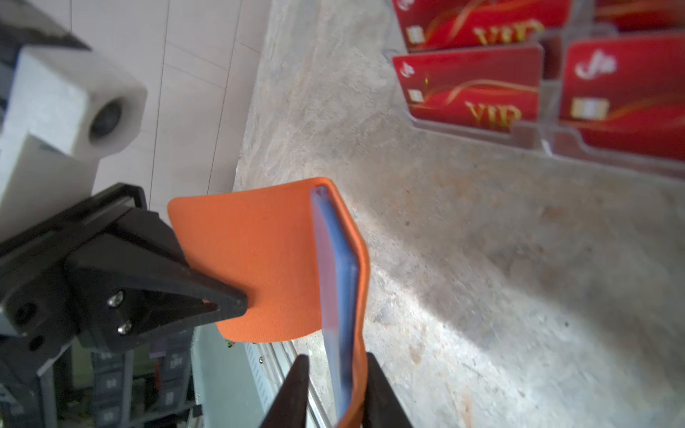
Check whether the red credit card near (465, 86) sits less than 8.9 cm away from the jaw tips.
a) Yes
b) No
b
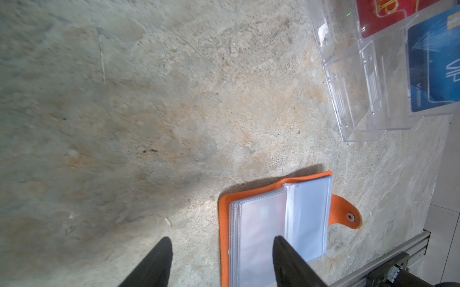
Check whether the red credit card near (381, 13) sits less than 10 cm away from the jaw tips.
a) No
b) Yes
a
